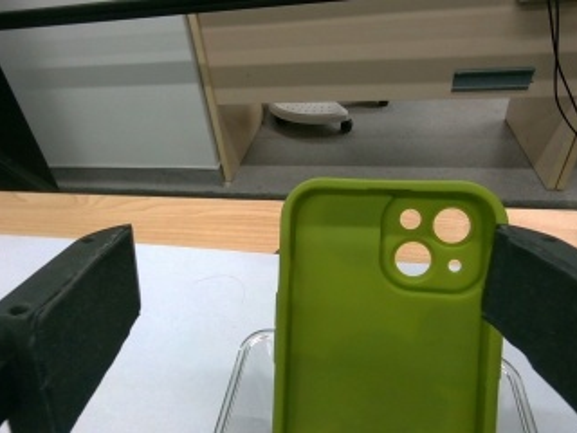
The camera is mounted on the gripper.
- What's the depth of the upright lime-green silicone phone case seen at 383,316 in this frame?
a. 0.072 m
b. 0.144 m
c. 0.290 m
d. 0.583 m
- b. 0.144 m
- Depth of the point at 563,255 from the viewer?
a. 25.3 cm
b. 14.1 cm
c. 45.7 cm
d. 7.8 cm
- d. 7.8 cm
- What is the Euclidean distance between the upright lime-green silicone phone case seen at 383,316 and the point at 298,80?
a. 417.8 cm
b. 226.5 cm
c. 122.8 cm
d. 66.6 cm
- c. 122.8 cm
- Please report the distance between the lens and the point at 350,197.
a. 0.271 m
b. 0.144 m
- b. 0.144 m
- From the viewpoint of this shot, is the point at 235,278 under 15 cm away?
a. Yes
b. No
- b. No
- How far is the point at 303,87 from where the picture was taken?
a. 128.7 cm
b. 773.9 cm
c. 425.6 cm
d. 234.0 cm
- a. 128.7 cm
